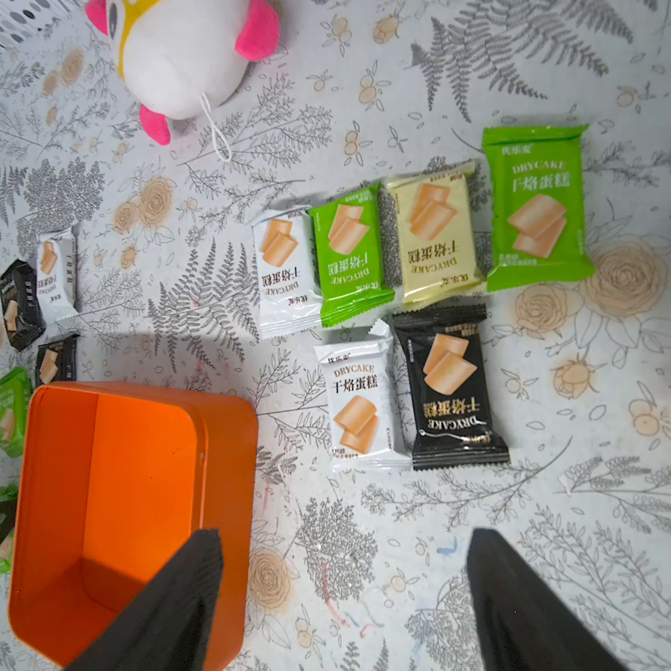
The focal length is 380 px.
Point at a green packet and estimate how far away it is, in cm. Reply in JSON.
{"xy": [534, 155], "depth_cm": 20.5}
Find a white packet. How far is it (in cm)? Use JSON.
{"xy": [291, 299], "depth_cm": 26.5}
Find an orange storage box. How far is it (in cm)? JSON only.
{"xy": [138, 467], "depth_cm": 32.5}
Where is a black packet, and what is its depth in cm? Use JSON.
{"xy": [459, 439], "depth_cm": 21.2}
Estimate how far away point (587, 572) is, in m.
0.195
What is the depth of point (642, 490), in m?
0.189
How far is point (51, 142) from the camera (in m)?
0.424
